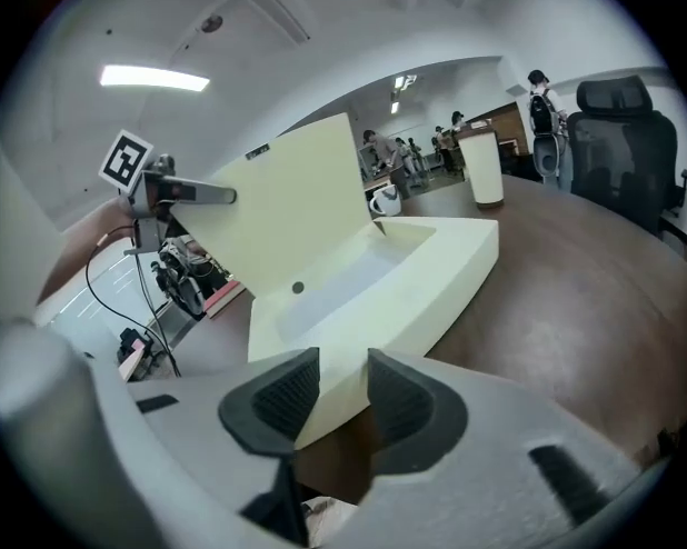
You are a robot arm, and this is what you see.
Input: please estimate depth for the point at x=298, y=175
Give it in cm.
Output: About 22.8 cm
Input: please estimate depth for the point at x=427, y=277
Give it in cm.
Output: About 14.1 cm
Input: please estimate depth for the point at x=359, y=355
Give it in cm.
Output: About 11.9 cm
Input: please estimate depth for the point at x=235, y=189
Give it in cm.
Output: About 20.1 cm
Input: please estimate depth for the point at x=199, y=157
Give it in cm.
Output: About 237.9 cm
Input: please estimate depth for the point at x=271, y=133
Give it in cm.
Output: About 211.6 cm
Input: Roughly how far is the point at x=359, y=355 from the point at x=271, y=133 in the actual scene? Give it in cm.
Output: About 333.2 cm
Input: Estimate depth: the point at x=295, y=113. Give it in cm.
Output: About 189.4 cm
